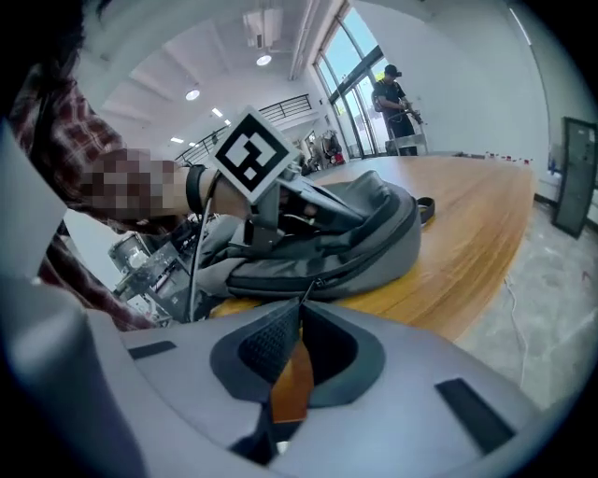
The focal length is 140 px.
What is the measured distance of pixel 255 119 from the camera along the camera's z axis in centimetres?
9.7

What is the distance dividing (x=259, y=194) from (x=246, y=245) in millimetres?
83

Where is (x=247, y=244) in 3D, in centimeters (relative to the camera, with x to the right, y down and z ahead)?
(-7.2, 1.4, 17.7)

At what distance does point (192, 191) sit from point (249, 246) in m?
0.10

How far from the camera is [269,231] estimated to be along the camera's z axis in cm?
15.6

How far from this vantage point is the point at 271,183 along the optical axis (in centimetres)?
11.9

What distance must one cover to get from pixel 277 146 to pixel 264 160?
1.6 centimetres

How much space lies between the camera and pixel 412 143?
1332mm

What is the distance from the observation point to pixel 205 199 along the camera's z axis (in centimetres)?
15.5

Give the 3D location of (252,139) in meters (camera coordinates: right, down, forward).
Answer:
(-0.042, -0.081, 0.104)

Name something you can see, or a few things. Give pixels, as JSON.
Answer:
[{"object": "person", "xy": [397, 104]}]

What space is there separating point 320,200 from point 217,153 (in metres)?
0.11

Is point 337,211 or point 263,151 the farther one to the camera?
point 337,211

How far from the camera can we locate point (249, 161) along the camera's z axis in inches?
4.40

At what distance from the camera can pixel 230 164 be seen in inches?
4.42

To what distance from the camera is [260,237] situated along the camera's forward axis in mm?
163

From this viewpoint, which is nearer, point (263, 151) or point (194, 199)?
point (263, 151)
